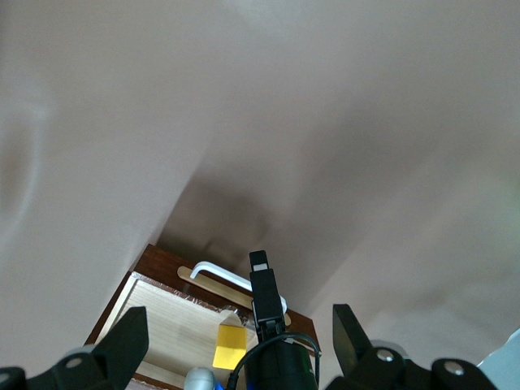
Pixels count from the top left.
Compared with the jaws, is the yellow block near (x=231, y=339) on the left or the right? Left
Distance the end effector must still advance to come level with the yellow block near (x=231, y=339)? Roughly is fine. Roughly 34 centimeters
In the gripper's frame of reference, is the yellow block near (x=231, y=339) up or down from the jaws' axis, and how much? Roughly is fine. 22 centimeters down
